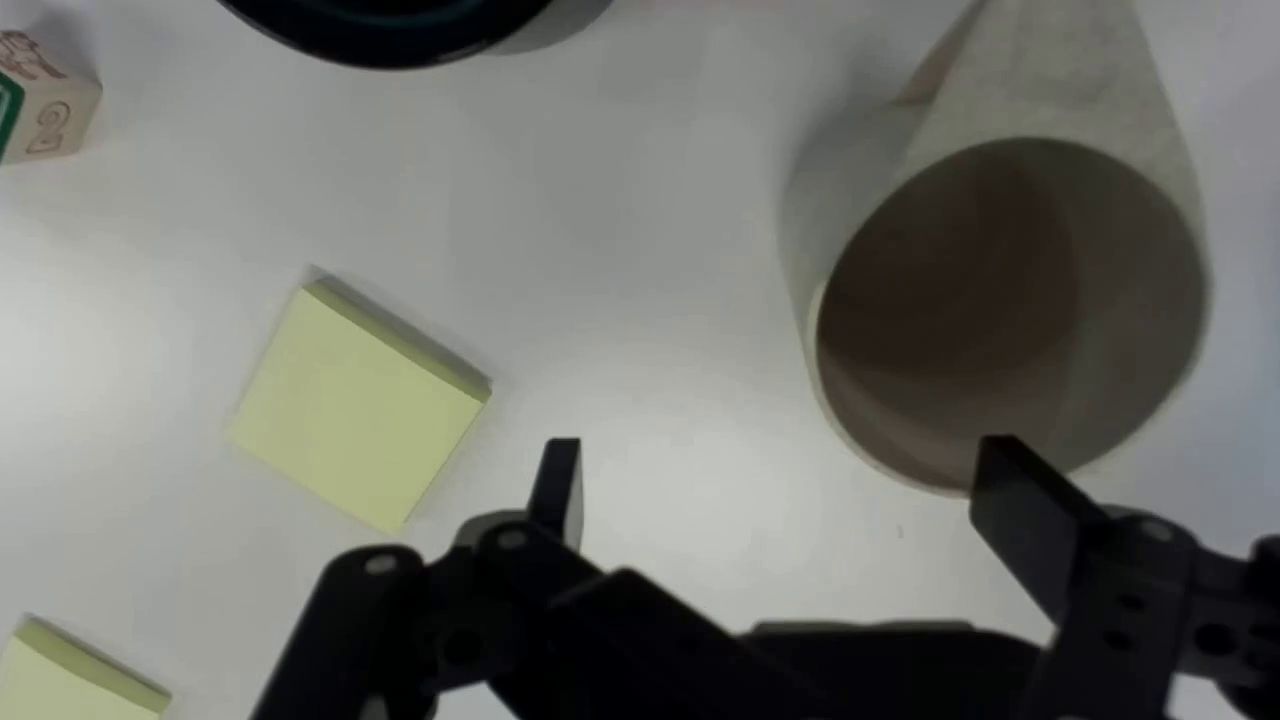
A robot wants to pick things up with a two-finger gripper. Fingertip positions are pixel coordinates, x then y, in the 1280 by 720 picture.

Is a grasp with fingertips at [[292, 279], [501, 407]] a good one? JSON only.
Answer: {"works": true}

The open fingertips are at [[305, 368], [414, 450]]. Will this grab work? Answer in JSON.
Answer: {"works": false, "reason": "too_narrow"}

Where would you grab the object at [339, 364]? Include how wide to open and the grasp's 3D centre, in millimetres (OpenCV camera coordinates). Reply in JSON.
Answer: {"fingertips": [[258, 347], [458, 470]], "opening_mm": 90, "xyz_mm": [-113, 18, 290]}

